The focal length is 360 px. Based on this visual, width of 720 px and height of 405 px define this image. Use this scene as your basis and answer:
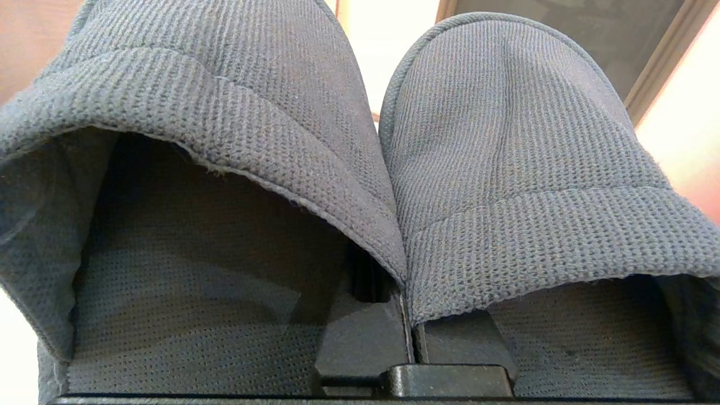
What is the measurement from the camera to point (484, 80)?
0.12m

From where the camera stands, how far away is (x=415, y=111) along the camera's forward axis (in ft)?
0.43

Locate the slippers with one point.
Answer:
(360, 152)
